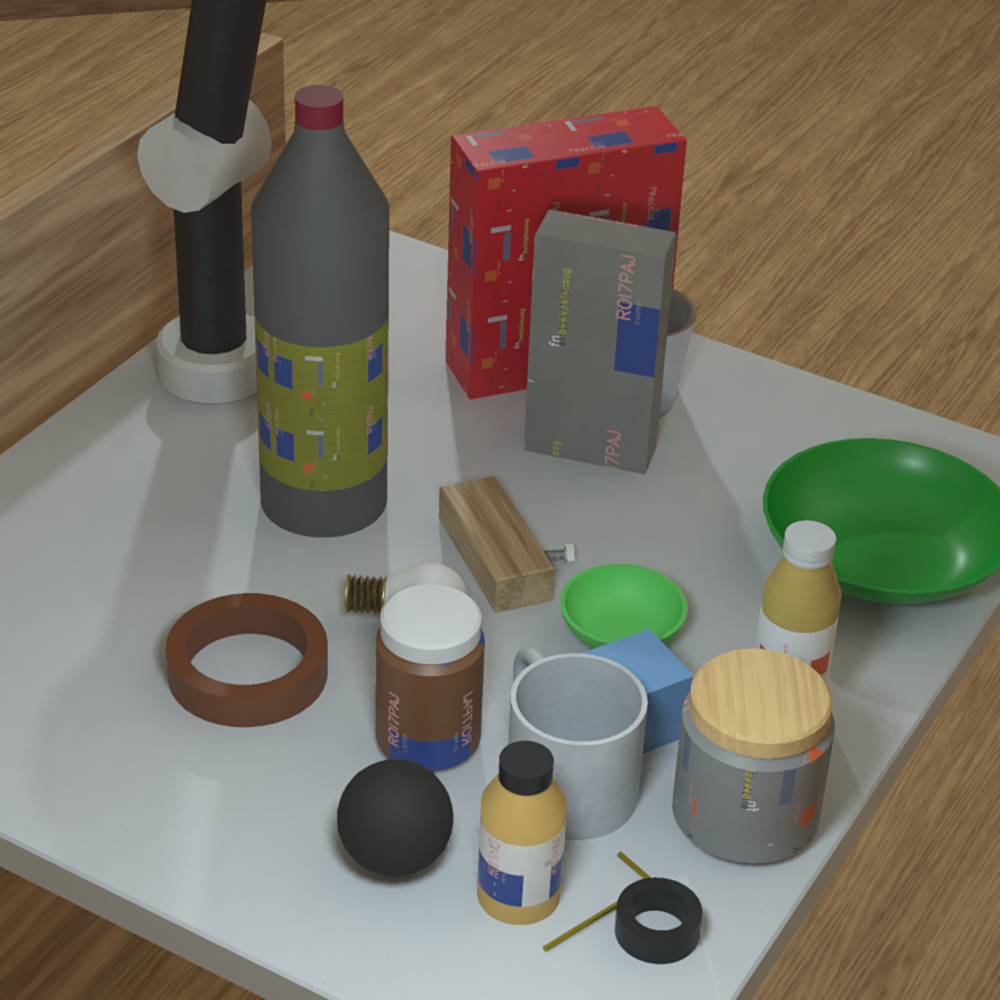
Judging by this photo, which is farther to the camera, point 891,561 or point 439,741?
point 891,561

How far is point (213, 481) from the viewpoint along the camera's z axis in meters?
1.639

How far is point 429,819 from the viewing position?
1309 mm

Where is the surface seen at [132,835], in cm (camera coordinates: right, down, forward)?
(-21.4, 19.5, 136.3)

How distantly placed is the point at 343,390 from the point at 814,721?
39.9 cm

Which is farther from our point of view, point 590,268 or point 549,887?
point 590,268

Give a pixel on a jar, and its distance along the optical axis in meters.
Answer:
(753, 756), 1.309 meters

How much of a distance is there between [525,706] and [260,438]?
305mm

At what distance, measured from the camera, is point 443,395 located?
5.687 feet

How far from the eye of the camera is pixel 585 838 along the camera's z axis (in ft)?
4.504

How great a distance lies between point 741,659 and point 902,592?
194 mm

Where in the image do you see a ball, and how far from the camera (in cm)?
(395, 818), 130.2 cm

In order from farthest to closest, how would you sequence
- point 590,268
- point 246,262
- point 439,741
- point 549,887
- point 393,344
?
point 246,262 > point 393,344 > point 590,268 > point 439,741 > point 549,887

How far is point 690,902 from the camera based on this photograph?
1.311 m

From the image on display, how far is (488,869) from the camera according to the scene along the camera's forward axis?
1.303 meters

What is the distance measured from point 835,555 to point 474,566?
248 millimetres

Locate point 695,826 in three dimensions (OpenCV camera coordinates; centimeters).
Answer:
(11.3, 18.9, 135.8)

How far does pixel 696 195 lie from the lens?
3391 mm

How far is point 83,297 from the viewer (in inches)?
69.52
